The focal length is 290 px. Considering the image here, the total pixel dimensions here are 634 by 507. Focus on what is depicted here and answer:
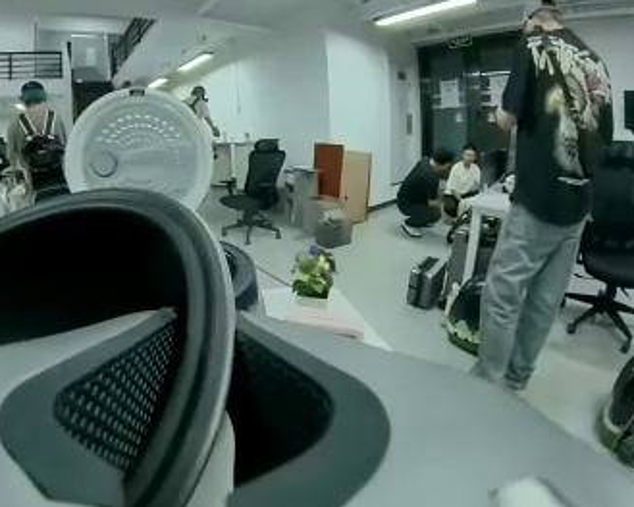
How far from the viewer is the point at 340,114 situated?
11.066 feet

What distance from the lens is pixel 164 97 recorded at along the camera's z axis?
0.404 m

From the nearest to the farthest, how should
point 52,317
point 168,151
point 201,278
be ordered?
point 201,278 → point 52,317 → point 168,151

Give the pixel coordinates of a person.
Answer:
(550,186)

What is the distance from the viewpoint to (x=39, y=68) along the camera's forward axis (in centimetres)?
370.6

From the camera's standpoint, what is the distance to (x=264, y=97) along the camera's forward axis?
149.45 inches

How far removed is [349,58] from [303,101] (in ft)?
2.676

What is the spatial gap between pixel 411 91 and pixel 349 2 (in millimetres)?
1916

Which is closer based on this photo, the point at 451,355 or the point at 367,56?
the point at 451,355

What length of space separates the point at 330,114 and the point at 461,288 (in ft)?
7.872

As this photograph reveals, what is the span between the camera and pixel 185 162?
1.556 feet

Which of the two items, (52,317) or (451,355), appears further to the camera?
(451,355)

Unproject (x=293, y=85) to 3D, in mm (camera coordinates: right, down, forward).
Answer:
(-185, -2131, 3423)

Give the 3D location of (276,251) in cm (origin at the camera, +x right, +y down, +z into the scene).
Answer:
(-38.3, -1.2, 289.6)

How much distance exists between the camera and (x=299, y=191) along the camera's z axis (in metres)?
3.412

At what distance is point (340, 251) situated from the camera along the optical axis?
9.806 feet

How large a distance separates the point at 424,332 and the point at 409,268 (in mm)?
883

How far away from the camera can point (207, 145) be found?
0.479 m
